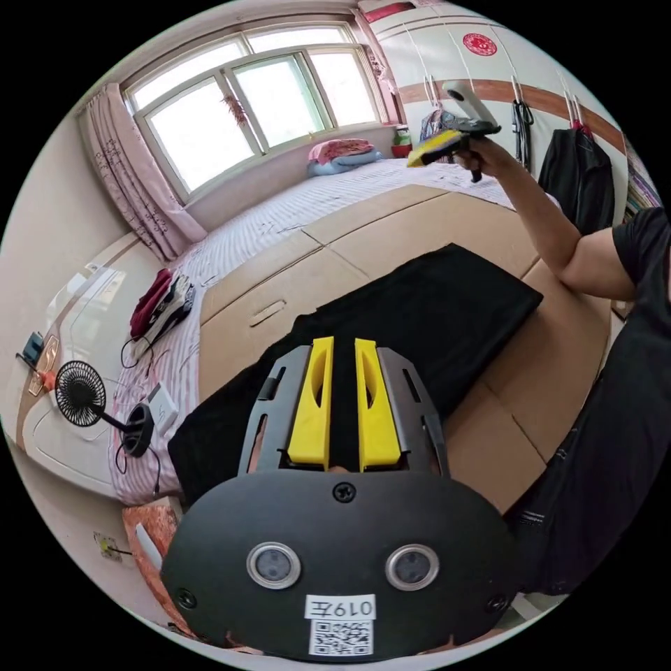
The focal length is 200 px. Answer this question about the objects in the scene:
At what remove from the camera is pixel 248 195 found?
208.6 cm

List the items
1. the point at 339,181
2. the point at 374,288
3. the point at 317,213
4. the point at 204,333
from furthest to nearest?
the point at 339,181 → the point at 317,213 → the point at 204,333 → the point at 374,288

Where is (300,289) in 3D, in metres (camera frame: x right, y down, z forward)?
(-0.124, -0.170, 0.623)

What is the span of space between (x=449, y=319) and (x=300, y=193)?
207.1cm

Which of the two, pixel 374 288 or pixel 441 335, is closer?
pixel 441 335

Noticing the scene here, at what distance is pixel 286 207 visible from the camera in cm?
146.3

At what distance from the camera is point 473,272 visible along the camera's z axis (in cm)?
40.7

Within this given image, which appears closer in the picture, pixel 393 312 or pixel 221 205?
pixel 393 312

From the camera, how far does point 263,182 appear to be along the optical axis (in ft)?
6.769

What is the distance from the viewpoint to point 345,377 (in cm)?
38.3

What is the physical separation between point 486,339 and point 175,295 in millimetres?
1306

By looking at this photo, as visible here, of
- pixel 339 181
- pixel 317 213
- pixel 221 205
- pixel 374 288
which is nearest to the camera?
pixel 374 288

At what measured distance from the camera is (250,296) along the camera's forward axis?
2.336 ft

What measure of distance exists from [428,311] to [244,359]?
0.502m

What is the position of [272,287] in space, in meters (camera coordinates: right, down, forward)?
(-0.242, -0.198, 0.690)

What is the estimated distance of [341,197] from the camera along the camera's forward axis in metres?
1.187

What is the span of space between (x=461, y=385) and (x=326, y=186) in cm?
202.2

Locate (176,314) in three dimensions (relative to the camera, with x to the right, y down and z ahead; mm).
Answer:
(-896, -146, 866)

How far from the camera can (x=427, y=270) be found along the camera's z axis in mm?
450

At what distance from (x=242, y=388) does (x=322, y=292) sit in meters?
0.347

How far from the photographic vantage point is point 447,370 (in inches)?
12.47

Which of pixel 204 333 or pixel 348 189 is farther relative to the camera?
pixel 348 189

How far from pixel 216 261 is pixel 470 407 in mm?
1661
